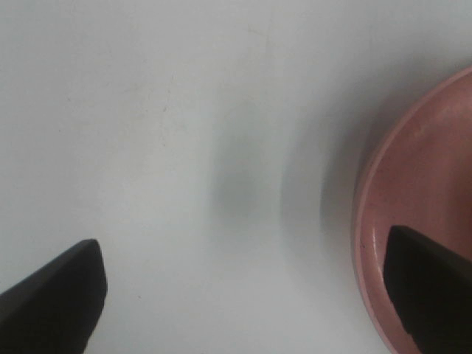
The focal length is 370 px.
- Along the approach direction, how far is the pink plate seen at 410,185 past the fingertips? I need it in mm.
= 106
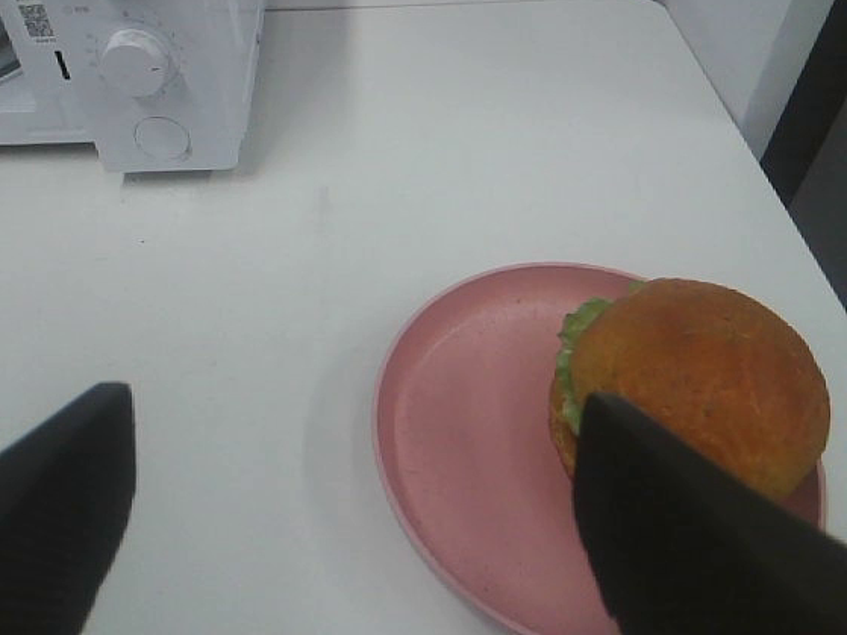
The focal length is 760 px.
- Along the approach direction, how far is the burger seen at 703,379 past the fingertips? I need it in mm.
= 157
